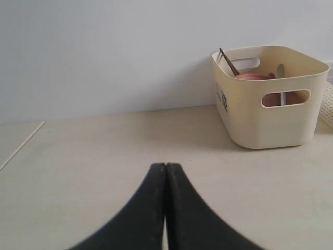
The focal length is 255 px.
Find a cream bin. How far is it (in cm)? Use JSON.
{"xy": [268, 111], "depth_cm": 43.3}
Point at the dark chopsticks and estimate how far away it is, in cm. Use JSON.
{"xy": [228, 62], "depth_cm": 57.8}
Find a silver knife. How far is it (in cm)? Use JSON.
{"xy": [281, 71], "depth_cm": 58.1}
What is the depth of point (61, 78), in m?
0.635
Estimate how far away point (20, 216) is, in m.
0.397
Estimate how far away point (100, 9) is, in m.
0.554
